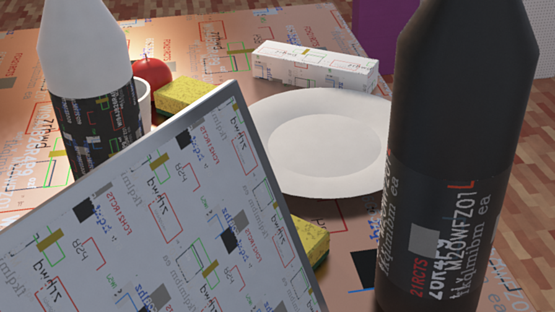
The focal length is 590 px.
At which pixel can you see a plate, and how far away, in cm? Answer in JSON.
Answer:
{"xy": [324, 140], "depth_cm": 70.2}

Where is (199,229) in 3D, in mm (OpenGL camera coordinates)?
(-49, -47, -371)

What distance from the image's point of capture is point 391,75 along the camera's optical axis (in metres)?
2.457

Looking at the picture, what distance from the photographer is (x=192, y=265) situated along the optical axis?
0.366 meters

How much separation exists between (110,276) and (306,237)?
0.792 feet

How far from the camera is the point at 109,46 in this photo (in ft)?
1.626

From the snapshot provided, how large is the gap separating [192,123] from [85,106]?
7.10 inches

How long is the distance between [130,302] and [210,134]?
0.378ft

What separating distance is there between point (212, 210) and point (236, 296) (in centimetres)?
6.2

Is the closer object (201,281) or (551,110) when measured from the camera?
(201,281)

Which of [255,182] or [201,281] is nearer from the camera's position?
[201,281]

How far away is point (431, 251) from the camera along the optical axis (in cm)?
42.6

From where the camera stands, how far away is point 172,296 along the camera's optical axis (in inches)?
13.90

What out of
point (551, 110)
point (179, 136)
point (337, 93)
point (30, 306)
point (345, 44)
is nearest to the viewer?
point (30, 306)

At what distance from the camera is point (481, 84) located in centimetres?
34.5

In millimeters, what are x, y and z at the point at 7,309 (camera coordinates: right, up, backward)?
(-128, -73, -278)

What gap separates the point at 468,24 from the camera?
0.340 metres

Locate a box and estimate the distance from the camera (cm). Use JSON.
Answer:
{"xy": [313, 67], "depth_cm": 79.4}

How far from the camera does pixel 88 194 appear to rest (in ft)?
1.027
